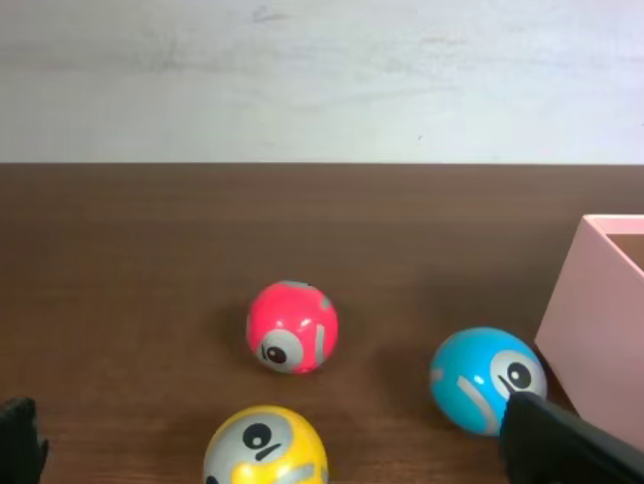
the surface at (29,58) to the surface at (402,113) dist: 44.8 centimetres.
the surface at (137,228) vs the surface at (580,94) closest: The surface at (137,228).
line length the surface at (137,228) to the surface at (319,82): 27.0 centimetres.
